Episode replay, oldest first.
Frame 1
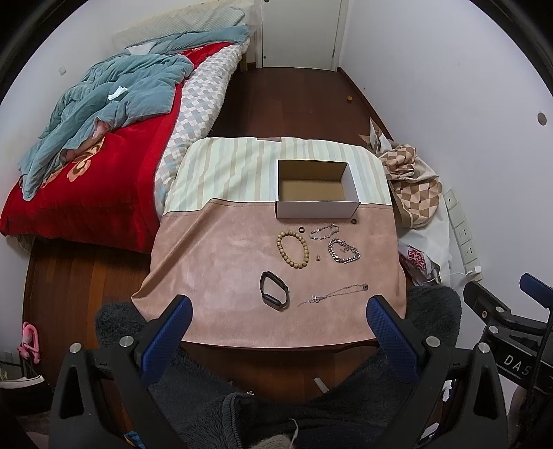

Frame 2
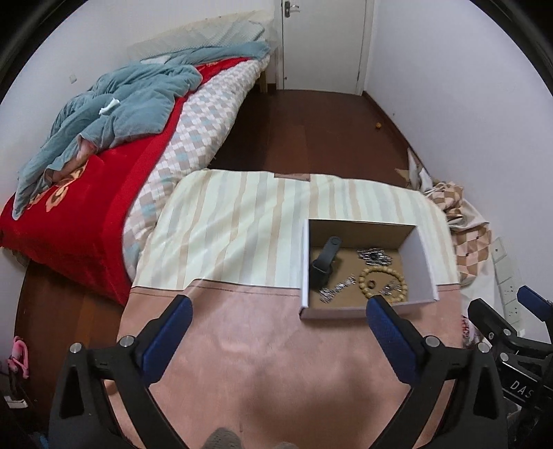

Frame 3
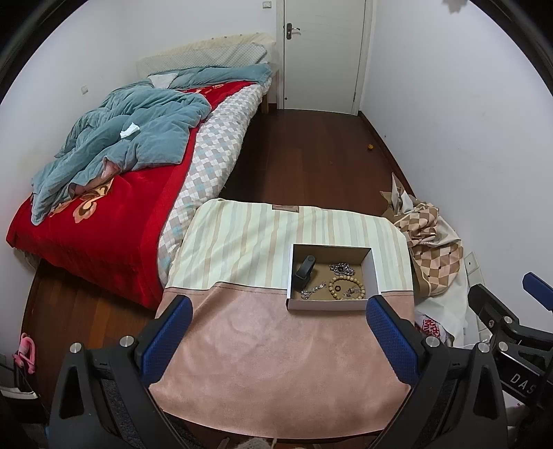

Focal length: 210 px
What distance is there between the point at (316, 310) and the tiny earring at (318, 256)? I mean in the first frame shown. Measured in 3D, the distance from the point at (316, 310) to the tiny earring at (318, 256) is 11.3 centimetres.
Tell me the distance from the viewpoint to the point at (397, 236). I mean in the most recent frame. The point at (397, 236) has a depth from the camera of 50.8 centimetres.
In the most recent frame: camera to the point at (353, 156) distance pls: In camera coordinates, the point at (353, 156) has a depth of 151.9 centimetres.
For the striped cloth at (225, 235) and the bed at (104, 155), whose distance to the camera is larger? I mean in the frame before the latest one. Comparing the striped cloth at (225, 235) with the bed at (104, 155), the object at greater depth is the bed.
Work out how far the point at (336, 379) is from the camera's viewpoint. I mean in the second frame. From where the picture was taken, the point at (336, 379) is about 22.4 centimetres away.
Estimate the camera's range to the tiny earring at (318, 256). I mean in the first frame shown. In camera coordinates, the tiny earring at (318, 256) has a depth of 44.0 centimetres.
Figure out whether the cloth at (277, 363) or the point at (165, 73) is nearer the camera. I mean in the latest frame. For the point at (165, 73) versus the cloth at (277, 363), closer to the camera is the cloth at (277, 363).
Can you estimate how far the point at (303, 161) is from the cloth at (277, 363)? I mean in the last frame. The distance of the cloth at (277, 363) from the point at (303, 161) is about 137.0 centimetres.
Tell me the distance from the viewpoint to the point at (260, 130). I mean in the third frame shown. In camera coordinates, the point at (260, 130) has a depth of 176.3 centimetres.
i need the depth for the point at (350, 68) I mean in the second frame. The camera sees the point at (350, 68) at a depth of 158.0 centimetres.
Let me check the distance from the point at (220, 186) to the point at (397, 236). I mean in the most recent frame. A straight line from the point at (220, 186) to the point at (397, 236) would be 57.7 centimetres long.
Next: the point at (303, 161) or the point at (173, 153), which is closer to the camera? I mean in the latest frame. Between the point at (173, 153) and the point at (303, 161), the nearer to the camera turns out to be the point at (173, 153).
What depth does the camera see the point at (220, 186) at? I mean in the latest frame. The photo places the point at (220, 186) at a depth of 69.3 centimetres.
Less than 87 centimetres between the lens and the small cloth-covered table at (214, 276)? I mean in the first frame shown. Yep
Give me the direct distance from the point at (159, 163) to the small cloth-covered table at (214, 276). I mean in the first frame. The 3D distance between the point at (159, 163) and the small cloth-covered table at (214, 276) comes to 35.6 centimetres.
